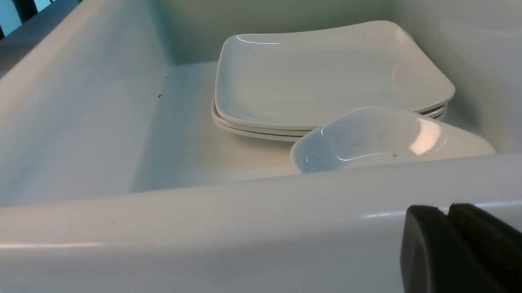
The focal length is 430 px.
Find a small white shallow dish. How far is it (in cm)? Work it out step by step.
Pixel: (379, 135)
Edges: (295, 144), (458, 128)
Apparent size = sqrt((458 - 295)^2 + (144 - 128)^2) = 164 px
True size ≈ 11.5 cm
Depth = focal length * true size / apparent size = 430 * 11.5 / 164 = 30.2 cm
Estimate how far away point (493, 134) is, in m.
0.387
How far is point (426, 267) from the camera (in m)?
0.092
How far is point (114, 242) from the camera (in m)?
0.154
